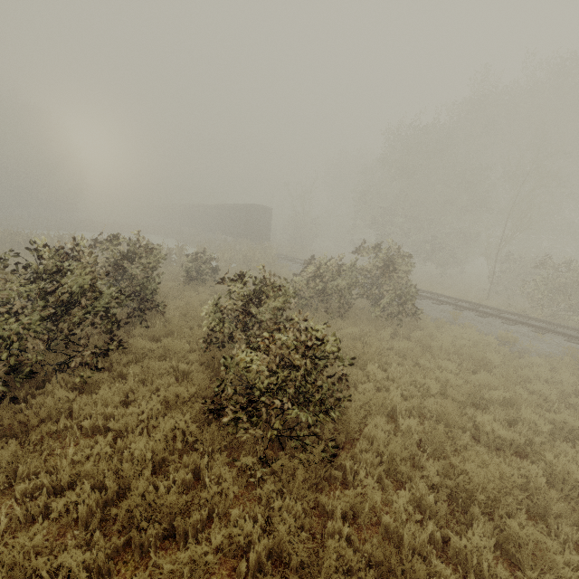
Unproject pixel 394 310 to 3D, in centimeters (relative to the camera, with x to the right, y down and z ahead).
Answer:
(420, 85, 1155)

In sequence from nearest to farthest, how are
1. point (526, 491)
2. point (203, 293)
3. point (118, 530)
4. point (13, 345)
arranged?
1. point (118, 530)
2. point (526, 491)
3. point (13, 345)
4. point (203, 293)

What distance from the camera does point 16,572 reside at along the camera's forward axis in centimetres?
283

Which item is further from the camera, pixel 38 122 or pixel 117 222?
pixel 117 222

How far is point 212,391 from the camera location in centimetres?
641

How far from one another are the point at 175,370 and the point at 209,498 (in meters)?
3.79

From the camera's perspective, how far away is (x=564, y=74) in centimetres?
2264

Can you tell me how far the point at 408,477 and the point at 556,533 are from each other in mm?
1898

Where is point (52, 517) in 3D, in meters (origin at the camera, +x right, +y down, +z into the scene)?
(-2.79, 2.68, 3.41)

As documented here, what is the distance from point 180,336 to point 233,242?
2250 cm

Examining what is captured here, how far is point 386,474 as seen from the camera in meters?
4.88

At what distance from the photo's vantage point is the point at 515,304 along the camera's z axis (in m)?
18.5

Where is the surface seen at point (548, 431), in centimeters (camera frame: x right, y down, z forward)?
(534, 293, 596)

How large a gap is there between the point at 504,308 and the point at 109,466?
725 inches

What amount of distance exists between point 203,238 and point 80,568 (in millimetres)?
34324

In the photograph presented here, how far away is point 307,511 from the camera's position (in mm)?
4109

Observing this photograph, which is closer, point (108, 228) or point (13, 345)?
point (13, 345)

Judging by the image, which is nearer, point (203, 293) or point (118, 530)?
point (118, 530)

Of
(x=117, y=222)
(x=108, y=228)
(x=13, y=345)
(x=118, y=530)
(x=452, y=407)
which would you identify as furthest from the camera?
(x=117, y=222)

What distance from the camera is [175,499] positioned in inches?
137

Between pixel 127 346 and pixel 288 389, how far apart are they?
4244 mm

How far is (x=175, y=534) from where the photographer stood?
3.65 meters
